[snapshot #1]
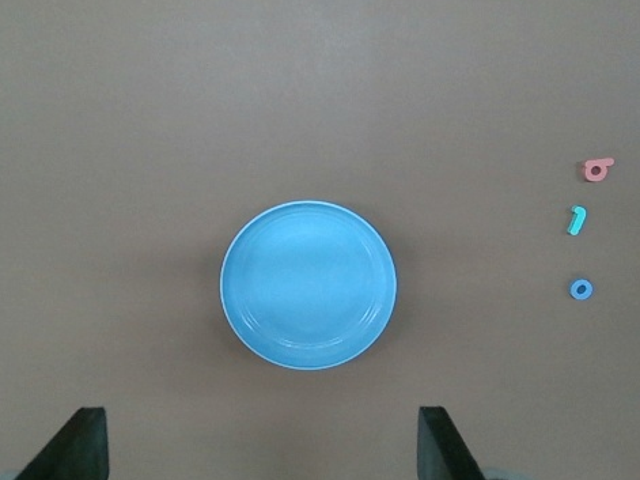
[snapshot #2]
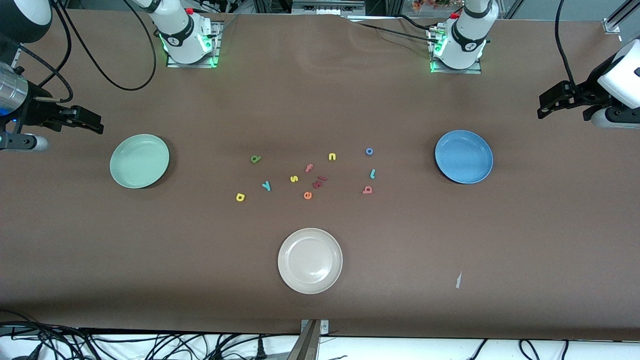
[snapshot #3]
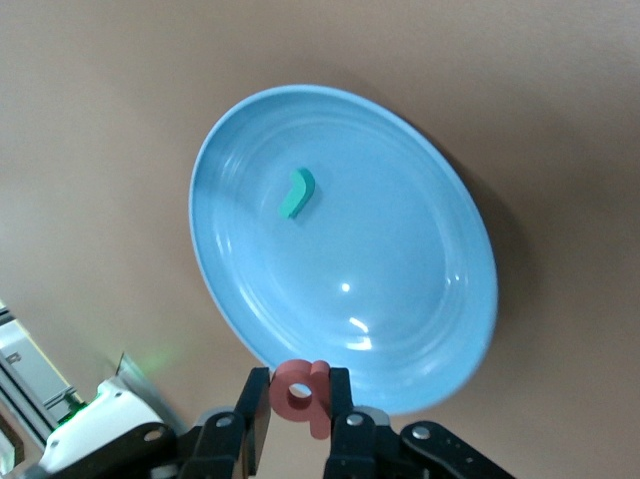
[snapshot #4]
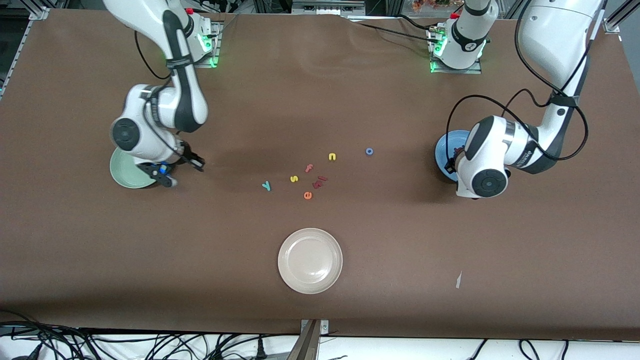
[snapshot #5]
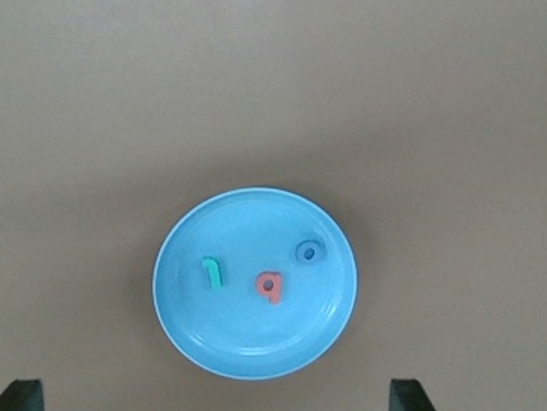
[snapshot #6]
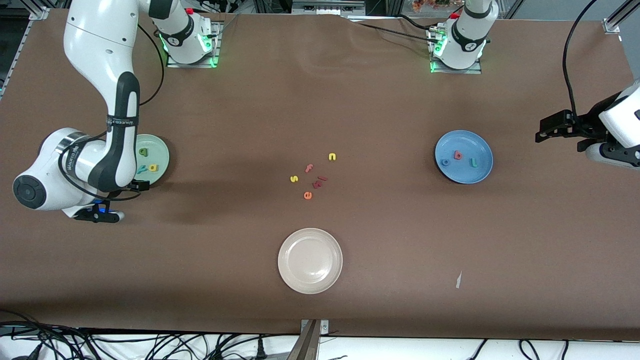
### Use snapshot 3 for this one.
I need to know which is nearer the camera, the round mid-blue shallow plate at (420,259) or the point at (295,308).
round mid-blue shallow plate at (420,259)

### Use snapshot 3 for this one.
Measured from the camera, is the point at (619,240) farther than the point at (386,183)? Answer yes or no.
no

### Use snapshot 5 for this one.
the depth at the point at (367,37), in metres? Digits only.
0.549

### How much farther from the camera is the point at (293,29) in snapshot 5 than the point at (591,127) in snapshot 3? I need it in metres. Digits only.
0.391

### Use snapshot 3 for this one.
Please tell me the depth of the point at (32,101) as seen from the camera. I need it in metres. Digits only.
0.357

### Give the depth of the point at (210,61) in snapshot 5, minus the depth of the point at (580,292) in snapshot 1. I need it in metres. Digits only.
-0.092

